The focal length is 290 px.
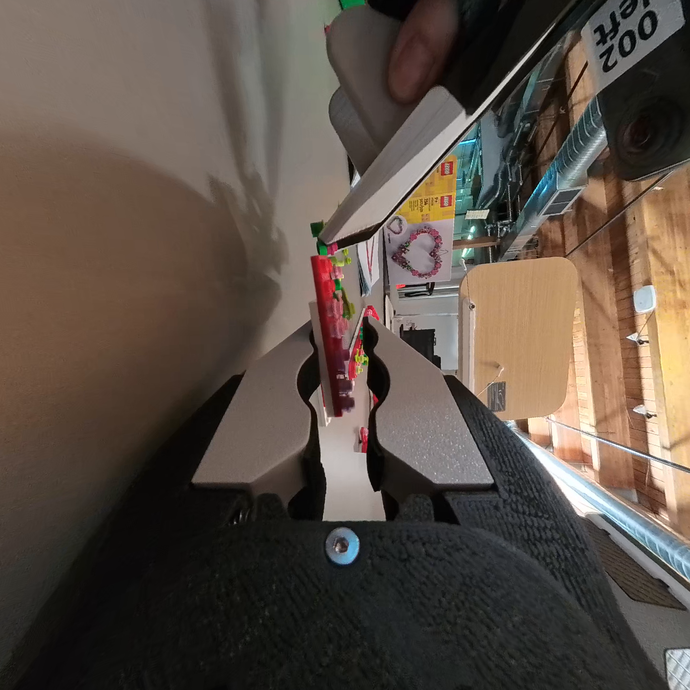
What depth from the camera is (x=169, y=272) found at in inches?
3.41

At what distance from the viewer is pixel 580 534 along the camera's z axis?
5.5 cm

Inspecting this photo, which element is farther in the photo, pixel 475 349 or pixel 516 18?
pixel 475 349

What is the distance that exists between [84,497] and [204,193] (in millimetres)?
96

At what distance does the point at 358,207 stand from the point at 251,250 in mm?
51

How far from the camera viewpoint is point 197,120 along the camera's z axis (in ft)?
0.325

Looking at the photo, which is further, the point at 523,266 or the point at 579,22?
the point at 523,266

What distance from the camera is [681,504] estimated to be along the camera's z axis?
8.711 ft

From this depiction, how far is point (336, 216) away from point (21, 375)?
0.102 metres

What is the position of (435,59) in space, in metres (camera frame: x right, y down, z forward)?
(0.031, -0.096, 0.097)

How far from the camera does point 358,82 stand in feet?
0.345

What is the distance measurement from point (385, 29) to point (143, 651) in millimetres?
171

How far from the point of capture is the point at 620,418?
3804 millimetres

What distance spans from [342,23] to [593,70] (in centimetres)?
13.3

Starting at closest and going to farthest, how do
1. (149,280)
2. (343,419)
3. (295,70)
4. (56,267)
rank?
(56,267)
(149,280)
(295,70)
(343,419)

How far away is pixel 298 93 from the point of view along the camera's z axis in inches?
7.39

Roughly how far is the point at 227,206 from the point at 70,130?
0.053 metres

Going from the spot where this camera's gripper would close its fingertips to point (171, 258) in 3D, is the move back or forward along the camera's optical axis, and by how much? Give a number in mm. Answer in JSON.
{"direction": "back", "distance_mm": 66}

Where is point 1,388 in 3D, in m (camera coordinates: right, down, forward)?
(-0.061, 0.008, 0.052)

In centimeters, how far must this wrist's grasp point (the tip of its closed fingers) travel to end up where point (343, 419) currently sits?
14.0

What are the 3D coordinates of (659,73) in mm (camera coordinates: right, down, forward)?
(131, -113, 121)

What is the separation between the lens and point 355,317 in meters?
0.327

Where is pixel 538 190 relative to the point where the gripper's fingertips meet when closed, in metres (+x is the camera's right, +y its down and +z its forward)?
(2.879, -2.283, 4.145)

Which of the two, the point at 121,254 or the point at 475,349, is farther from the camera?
the point at 475,349

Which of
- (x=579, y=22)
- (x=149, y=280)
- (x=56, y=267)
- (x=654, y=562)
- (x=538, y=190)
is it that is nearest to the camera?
(x=56, y=267)

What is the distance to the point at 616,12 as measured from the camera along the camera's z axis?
126 millimetres

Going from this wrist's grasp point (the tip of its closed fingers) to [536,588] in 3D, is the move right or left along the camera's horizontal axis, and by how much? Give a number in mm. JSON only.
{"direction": "right", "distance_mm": 30}
